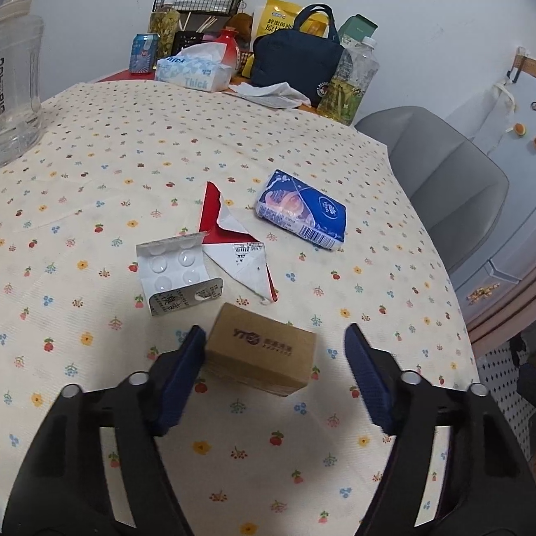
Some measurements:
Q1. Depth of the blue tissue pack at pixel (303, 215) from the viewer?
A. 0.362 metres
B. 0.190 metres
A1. B

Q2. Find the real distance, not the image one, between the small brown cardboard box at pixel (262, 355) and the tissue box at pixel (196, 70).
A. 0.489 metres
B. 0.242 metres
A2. A

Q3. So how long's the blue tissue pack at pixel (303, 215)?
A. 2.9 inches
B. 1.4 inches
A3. A

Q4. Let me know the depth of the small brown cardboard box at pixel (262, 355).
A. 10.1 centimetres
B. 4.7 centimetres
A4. A

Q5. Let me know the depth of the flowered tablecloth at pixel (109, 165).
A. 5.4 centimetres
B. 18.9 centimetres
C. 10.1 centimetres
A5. B

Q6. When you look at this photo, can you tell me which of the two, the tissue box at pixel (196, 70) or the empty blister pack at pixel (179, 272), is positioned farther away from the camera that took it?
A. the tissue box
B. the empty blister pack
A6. A

